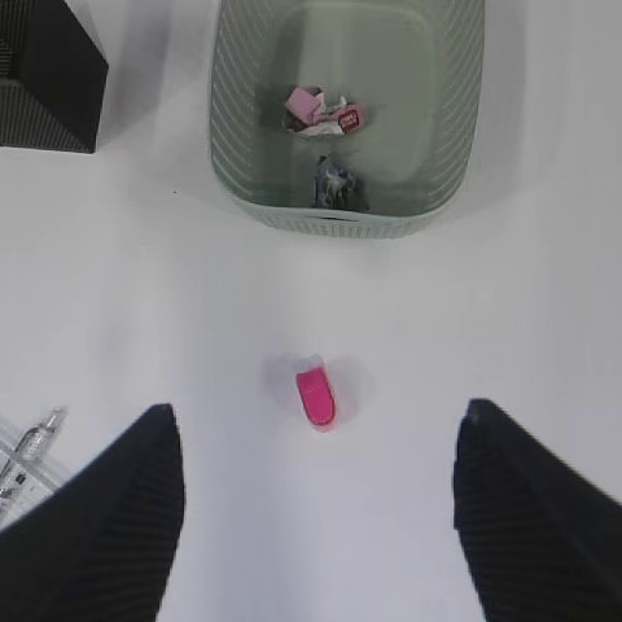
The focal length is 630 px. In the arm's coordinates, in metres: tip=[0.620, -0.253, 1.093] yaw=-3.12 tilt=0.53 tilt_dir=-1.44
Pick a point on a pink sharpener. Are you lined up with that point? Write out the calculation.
Pink sharpener: at (312, 382)
Where the gripper would land: (334, 368)
Offset right in the image ≈ -0.013 m
Offset up in the image ≈ -0.008 m
Image right, in the arm's axes = (cos(yaw), sin(yaw)) = (cos(-3.12), sin(-3.12)) = (-1.000, -0.022)
Image up, in the arm's axes = (-sin(yaw), cos(yaw)) = (0.022, -1.000)
Move = offset right · image right + offset up · image up = -0.013 · (-1.000, -0.022) + (-0.008) · (0.022, -1.000) = (0.013, 0.008) m
Target = tip + move = (0.620, -0.253) + (0.013, 0.008) = (0.633, -0.245) m
Distance to move = √(0.013² + 0.008²) = 0.015 m
Lined up (within 0.02 m)? 0.015 < 0.02, so yes
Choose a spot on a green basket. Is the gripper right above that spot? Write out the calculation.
Green basket: at (402, 57)
Where the gripper would land: (334, 368)
Offset right in the image ≈ 0.051 m
Offset up in the image ≈ 0.225 m
Image right, in the arm's axes = (cos(yaw), sin(yaw)) = (cos(-3.12), sin(-3.12)) = (-1.000, -0.022)
Image up, in the arm's axes = (-sin(yaw), cos(yaw)) = (0.022, -1.000)
Move = offset right · image right + offset up · image up = 0.051 · (-1.000, -0.022) + 0.225 · (0.022, -1.000) = (-0.046, -0.226) m
Target = tip + move = (0.620, -0.253) + (-0.046, -0.226) = (0.574, -0.479) m
Distance to move = √((-0.046)² + (-0.226)²) = 0.231 m
Lined up (within 0.02 m)? 0.231 ≥ 0.02, so no
